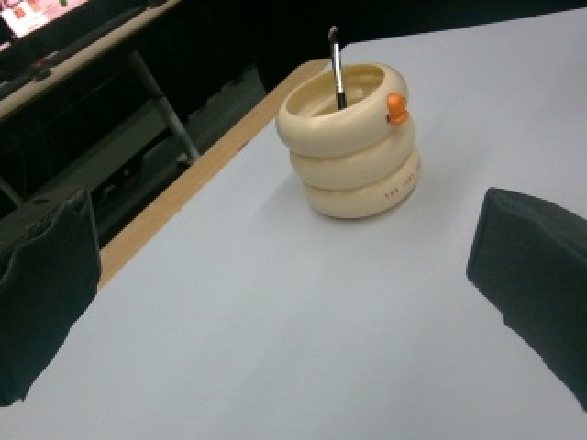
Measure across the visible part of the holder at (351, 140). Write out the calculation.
True size ≈ 9.4 cm
Opposite edges: (290, 152), (413, 131)
Size in pixels = √((413 - 290)² + (152 - 131)²) = 125 px
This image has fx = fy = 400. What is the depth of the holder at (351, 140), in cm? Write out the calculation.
Depth = focal length · true size / size in pixels = 400 · 9.4 / 125 = 30.1 cm
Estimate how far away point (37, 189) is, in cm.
161.7
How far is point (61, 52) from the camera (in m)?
1.429
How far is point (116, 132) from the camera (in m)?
1.808
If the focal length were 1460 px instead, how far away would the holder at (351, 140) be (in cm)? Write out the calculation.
Depth = focal length · true size / size in pixels = 1460 · 9.4 / 125 = 109.8 cm
